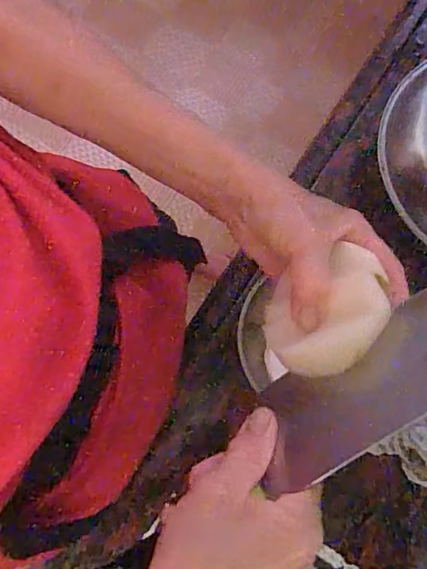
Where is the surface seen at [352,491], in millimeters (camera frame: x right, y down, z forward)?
(123, 178, 438)

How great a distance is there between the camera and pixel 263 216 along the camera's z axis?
28.8 centimetres

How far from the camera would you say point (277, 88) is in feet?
1.633

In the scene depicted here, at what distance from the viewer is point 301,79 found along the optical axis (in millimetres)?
495

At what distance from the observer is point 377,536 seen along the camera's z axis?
17.08 inches

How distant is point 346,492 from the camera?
43.9cm

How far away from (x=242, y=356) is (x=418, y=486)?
0.219 m

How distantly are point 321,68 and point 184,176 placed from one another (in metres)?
0.273

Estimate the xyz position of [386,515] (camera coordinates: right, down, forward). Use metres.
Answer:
(0.151, 0.197, 0.433)

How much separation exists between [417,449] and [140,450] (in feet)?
0.797

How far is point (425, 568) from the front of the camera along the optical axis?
0.425 meters

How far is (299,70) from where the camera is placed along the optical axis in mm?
495

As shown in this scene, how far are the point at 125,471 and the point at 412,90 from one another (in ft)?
1.201

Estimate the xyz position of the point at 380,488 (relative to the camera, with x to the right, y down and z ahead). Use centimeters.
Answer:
(14.7, 17.5, 43.4)

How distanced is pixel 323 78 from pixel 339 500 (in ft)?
1.335

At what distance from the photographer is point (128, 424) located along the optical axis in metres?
0.330

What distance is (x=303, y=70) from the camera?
0.495m
